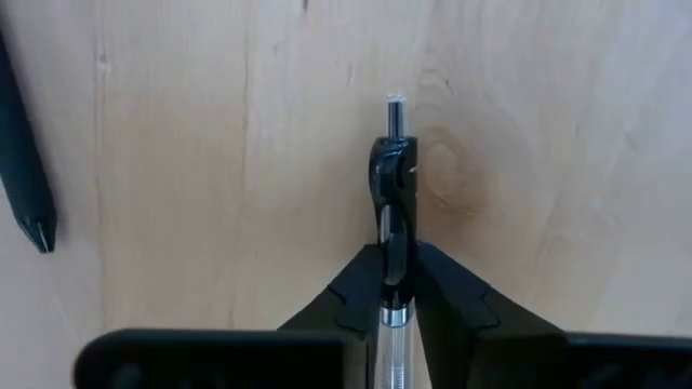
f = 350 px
**Question:** From where this photo was taken, how far away is the thin black pen located at (394, 162)? Tell me briefly.
**Answer:** Close to 9.1 cm.

**Question:** Point (550, 63) to the thin black pen located at (394, 162), how far? Tell me briefly.
**Answer:** Roughly 5.0 cm in a straight line.

**Question:** The barrel located at (395, 283) from point (164, 292), distance? Tell me briefly.
**Answer:** Best guess: 7.5 cm.

**Question:** Determine whether the barrel located at (395, 283) is positioned at a distance of less than 4 cm from the camera. (yes/no)
**Answer:** No

